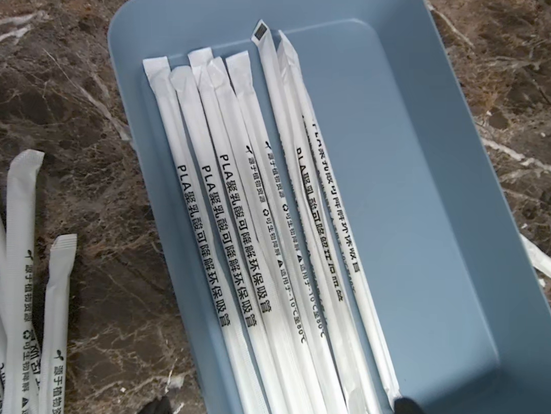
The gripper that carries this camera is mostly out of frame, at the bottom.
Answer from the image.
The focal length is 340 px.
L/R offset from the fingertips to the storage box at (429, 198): right: 105 millimetres
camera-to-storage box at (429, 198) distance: 231 millimetres
